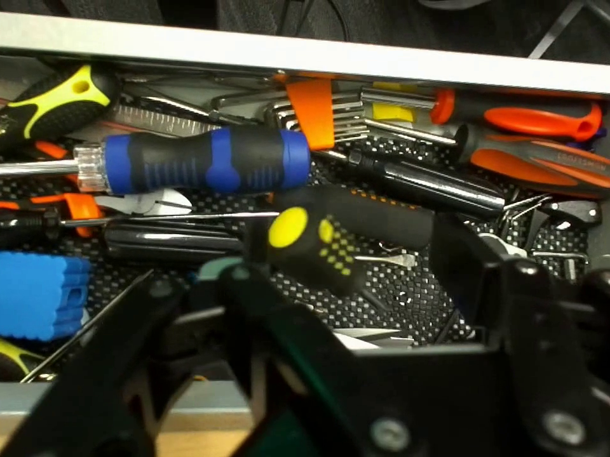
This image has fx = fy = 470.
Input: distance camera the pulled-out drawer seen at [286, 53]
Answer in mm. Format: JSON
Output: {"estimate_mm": 318}
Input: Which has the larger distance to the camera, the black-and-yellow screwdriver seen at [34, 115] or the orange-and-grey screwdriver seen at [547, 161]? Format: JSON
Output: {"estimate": "orange-and-grey screwdriver"}
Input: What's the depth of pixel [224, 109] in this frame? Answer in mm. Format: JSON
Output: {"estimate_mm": 337}
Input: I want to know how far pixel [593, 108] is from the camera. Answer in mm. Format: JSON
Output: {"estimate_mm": 359}
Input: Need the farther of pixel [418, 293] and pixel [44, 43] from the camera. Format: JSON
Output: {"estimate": "pixel [418, 293]"}
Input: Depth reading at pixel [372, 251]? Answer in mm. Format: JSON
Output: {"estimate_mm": 342}
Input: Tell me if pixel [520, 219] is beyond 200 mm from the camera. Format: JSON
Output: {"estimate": true}
